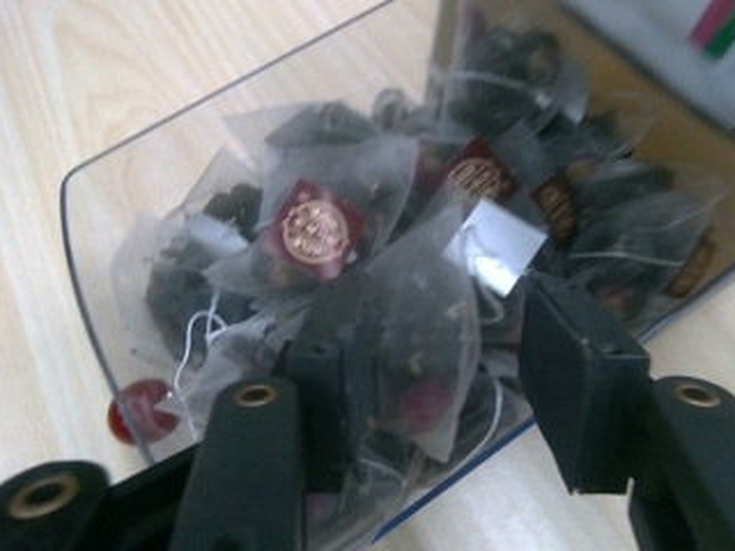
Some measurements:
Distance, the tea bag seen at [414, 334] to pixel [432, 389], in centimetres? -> roughly 1.4 cm
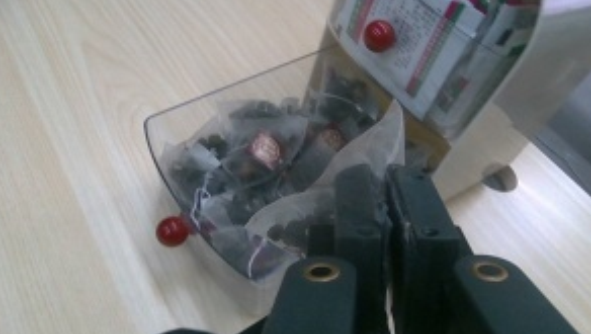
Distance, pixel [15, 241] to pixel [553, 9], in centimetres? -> roughly 30.7 cm
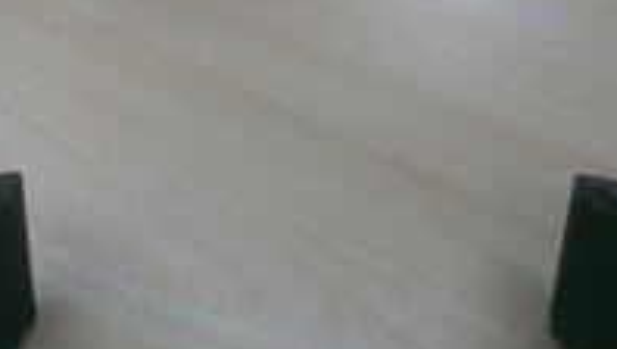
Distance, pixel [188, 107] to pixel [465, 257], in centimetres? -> roughly 5.5 cm
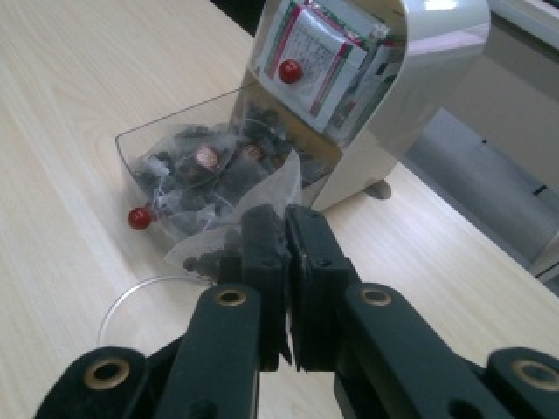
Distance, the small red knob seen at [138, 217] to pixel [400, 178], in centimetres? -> roughly 34.9 cm
